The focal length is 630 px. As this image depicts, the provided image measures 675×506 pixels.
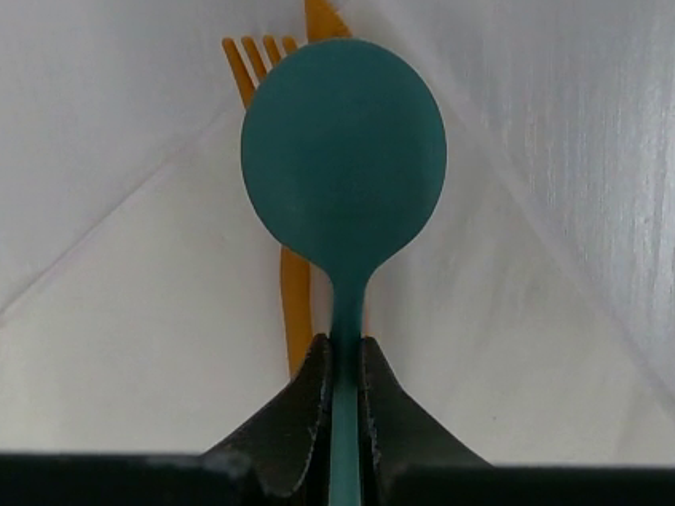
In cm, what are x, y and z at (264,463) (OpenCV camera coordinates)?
(-0.9, 2.6, 7.7)

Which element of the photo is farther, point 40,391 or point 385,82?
point 40,391

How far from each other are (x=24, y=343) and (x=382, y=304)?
0.114 meters

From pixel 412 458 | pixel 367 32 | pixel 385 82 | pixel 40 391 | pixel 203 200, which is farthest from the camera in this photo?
pixel 40 391

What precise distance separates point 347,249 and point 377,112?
0.028 m

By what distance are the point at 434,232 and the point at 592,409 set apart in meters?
0.064

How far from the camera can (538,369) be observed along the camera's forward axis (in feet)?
0.533

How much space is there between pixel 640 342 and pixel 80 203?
0.154 metres

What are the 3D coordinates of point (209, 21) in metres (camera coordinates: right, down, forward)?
(-0.031, -0.055, 0.153)

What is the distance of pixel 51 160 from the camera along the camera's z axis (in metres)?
0.173

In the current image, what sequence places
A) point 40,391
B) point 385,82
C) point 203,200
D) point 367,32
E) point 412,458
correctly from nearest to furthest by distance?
1. point 412,458
2. point 385,82
3. point 367,32
4. point 203,200
5. point 40,391

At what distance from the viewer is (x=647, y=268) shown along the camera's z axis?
0.148 metres

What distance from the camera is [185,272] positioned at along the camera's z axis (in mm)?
175

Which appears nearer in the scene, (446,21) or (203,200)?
(446,21)

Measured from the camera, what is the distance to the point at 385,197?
0.415 feet

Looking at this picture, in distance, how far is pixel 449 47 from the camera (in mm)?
143

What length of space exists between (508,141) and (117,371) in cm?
13.2

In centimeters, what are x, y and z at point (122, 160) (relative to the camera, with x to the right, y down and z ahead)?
(-5.7, -2.4, 16.9)

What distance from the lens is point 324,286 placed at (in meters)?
0.165

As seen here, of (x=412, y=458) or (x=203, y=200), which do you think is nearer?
(x=412, y=458)

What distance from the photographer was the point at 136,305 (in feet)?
0.597

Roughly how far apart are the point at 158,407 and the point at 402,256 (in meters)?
0.092

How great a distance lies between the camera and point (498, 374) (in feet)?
0.542
